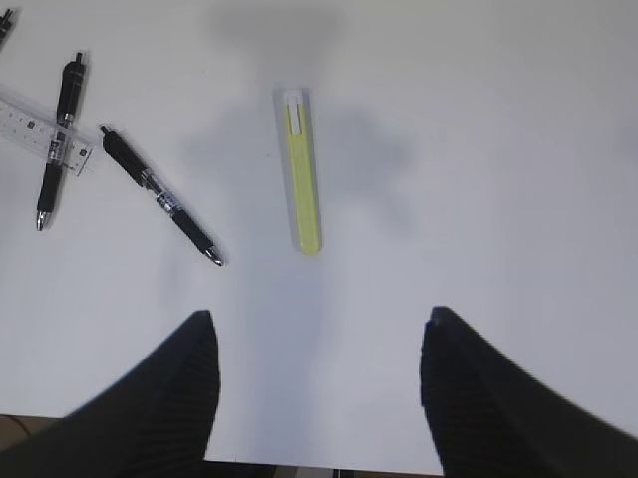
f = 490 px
How much greater is the camera distance to the spot at pixel <285, 424> than to the spot at pixel <459, 384> in millimetres? -> around 280 mm
What's the distance from my viewpoint to the spot at pixel <486, 59> in millimetres? -> around 377 mm
How far does the spot at pixel <177, 371> lie from the point of view of this shot in millimetres? -> around 89 mm
Tell me the distance between the yellow knife at pixel <304, 169> and the spot at pixel <551, 381>. Use millimetres. -> around 239 mm
Is the camera more than 200 mm away from the yellow knife at pixel <304, 169>? -> yes
